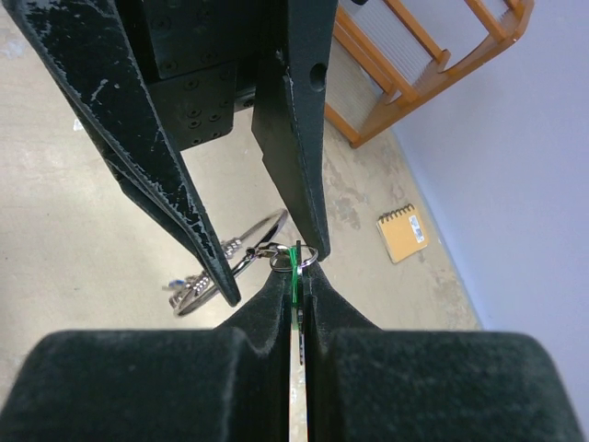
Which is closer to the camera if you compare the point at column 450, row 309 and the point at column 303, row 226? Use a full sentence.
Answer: Of the point at column 450, row 309 and the point at column 303, row 226, the shallower in depth is the point at column 303, row 226.
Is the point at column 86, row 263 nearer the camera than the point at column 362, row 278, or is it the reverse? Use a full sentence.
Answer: Between the point at column 86, row 263 and the point at column 362, row 278, the one that comes first in depth is the point at column 86, row 263.
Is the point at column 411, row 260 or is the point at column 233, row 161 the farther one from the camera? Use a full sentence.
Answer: Of the point at column 411, row 260 and the point at column 233, row 161, the one farther from the camera is the point at column 411, row 260.
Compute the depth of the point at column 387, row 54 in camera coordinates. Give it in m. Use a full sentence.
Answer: Looking through the camera, the point at column 387, row 54 is about 0.529 m away.
